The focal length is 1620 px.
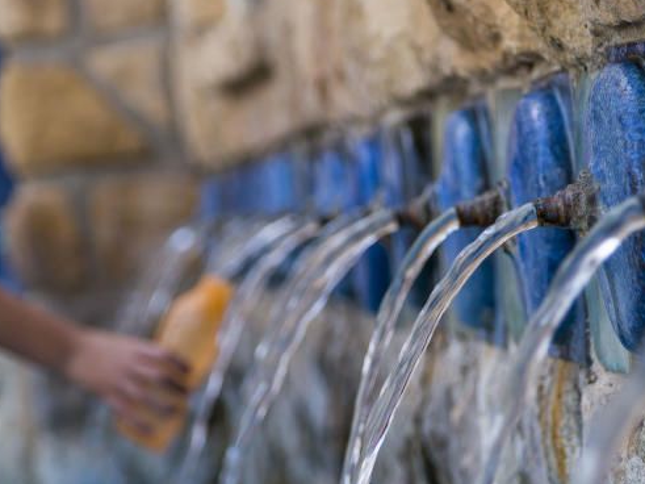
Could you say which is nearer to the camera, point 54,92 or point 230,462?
point 230,462

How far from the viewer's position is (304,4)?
8.52 ft

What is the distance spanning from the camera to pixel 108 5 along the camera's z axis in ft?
13.2

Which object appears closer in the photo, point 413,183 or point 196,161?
point 413,183

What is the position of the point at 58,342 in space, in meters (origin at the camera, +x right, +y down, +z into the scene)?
(-0.36, 0.14, 2.25)

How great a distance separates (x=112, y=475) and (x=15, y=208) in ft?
2.29

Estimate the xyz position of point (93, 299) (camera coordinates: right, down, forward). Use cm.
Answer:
(-56, 14, 400)

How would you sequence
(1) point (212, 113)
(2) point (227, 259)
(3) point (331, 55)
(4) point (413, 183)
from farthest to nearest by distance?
1. (1) point (212, 113)
2. (2) point (227, 259)
3. (3) point (331, 55)
4. (4) point (413, 183)

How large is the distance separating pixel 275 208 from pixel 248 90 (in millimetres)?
423

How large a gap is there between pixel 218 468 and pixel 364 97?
1780mm

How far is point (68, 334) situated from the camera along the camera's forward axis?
7.36 feet

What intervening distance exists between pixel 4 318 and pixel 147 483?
1.74m

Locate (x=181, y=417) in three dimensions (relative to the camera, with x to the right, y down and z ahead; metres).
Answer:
(-0.19, 0.24, 2.24)

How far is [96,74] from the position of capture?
404 centimetres

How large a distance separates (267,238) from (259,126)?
741 millimetres

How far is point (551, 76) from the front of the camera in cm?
134

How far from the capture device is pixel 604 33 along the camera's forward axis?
3.83 ft

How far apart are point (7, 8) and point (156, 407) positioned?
6.94 feet

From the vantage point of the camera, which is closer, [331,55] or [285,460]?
[331,55]

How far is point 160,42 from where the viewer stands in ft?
13.4

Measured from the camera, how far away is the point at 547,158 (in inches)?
50.5

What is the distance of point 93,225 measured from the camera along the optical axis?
4.01m

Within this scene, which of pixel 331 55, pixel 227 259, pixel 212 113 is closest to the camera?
pixel 331 55
